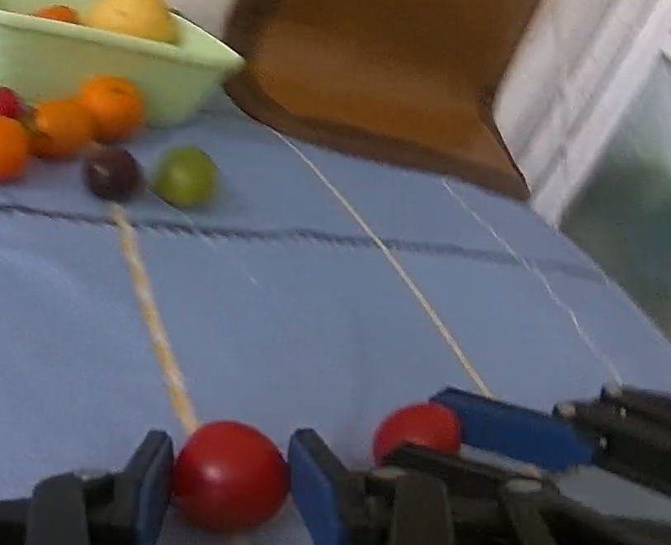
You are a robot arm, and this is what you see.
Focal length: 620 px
[INFO] farthest of point x=367, y=507 and point x=332, y=106: Point x=332, y=106
[INFO] point x=196, y=466 depth value: 13 cm
[INFO] measured depth of point x=323, y=301: 27 cm
[INFO] point x=615, y=95 camera depth: 64 cm
[INFO] front-most of point x=670, y=5, point x=219, y=433: Point x=219, y=433
